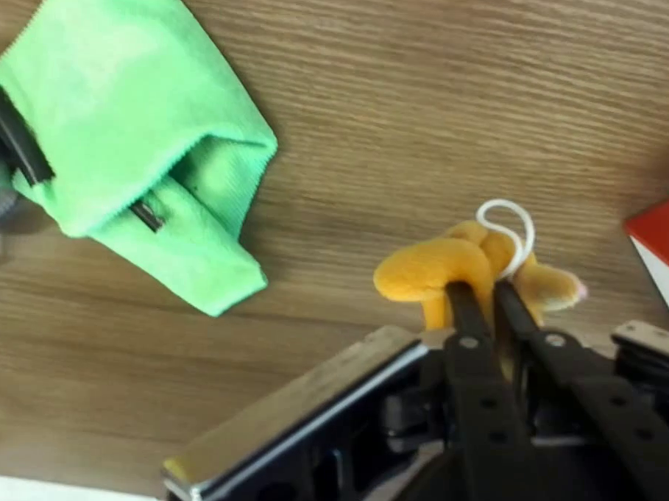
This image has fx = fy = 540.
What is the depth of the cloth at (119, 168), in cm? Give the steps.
Physical size ≈ 11.9 cm
Opposite edges: (53, 218), (239, 80)
Apparent size = √((239 - 53)² + (218 - 80)²) = 232 px
Distance = focal length × physical size / apparent size = 540 × 11.9 / 232 = 27.7 cm
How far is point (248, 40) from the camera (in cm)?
25.0
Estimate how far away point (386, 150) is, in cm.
26.4
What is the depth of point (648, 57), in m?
0.24
